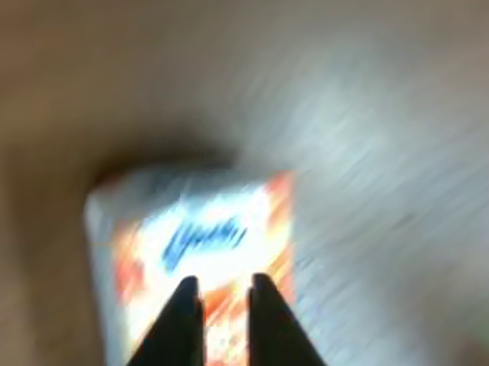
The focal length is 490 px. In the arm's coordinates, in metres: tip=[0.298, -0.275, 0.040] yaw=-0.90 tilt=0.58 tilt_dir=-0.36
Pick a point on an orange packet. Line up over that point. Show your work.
Orange packet: at (185, 230)
Where the gripper would land: (170, 248)
Gap right in the image ≈ 0.004 m
Gap up in the image ≈ 0.003 m
Image right, in the arm's axes = (cos(yaw), sin(yaw)) = (cos(-0.90), sin(-0.90)) = (0.622, -0.783)
Image up, in the arm's axes = (-sin(yaw), cos(yaw)) = (0.783, 0.622)
Move = gap right × image right + gap up × image up = 0.004 × (0.622, -0.783) + 0.003 × (0.783, 0.622) = (0.005, -0.001) m
New position = tip + move = (0.298, -0.275) + (0.005, -0.001) = (0.303, -0.276) m
Distance to move = √(0.005² + (-0.001)²) = 0.005 m
Lined up before moving (within 0.02 m)? 0.005 < 0.02, so yes
